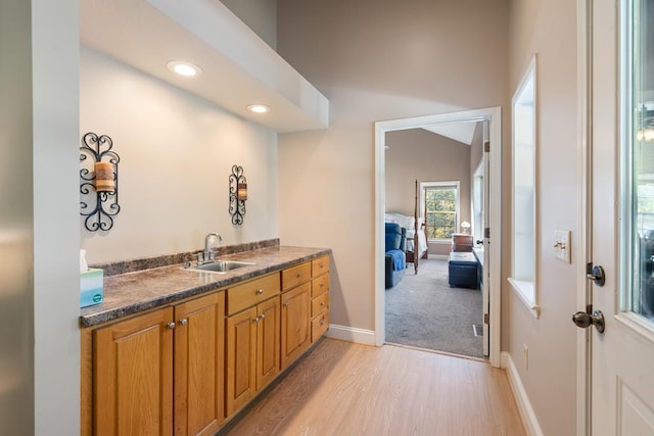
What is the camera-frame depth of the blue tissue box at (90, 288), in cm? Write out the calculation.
Edge pixels: (91, 268), (91, 306)
Actual span parallel to the image plane: about 14.2 cm
Span in the image = 306 - 268 = 38 px
Focal length: about 310 px
Depth = focal length * actual span / span in the image = 310 * 14.2 / 38 = 115.8 cm
